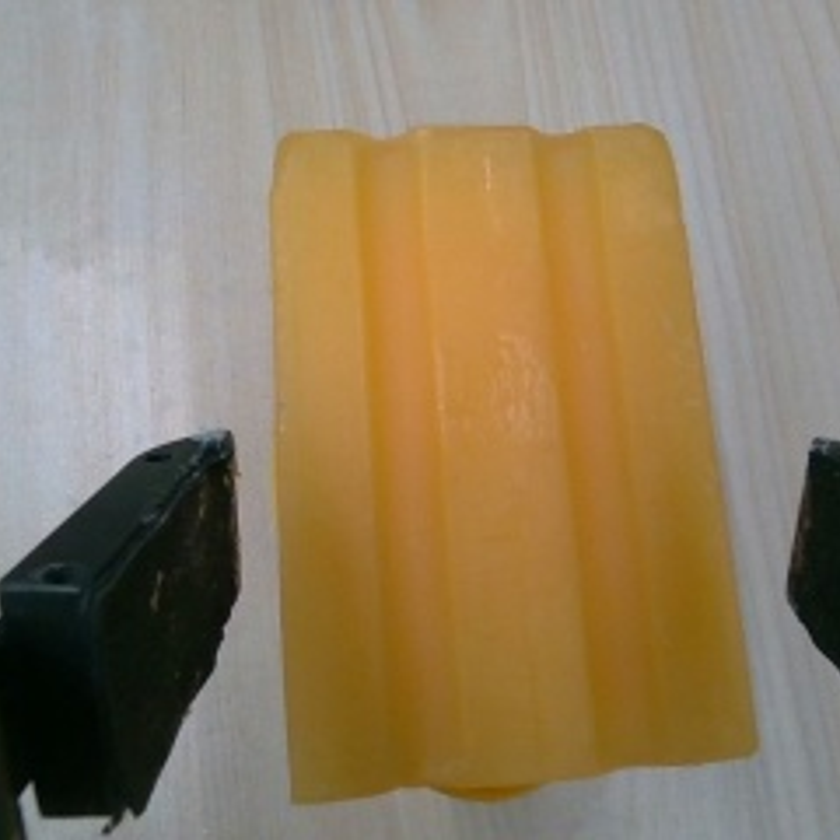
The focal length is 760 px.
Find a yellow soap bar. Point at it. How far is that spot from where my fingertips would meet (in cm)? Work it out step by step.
Where the fingertips would meet: pixel (499, 463), depth ≈ 11.2 cm
Yellow soap bar: pixel (509, 614), depth ≈ 11.5 cm
Ahead = object depth - fingertip depth = 11.5 - 11.2 = 0.3 cm
Right of the fingertips ≈ 0.2 cm
Down from the fingertips ≈ 2.3 cm
Straight-line distance = sqrt(ahead^2 + right^2 + down^2) = sqrt(0.3^2 + 0.2^2 + 2.3^2) = 2.3 cm
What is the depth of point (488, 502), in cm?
11.8
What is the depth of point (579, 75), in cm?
23.1
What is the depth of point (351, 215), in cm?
12.6
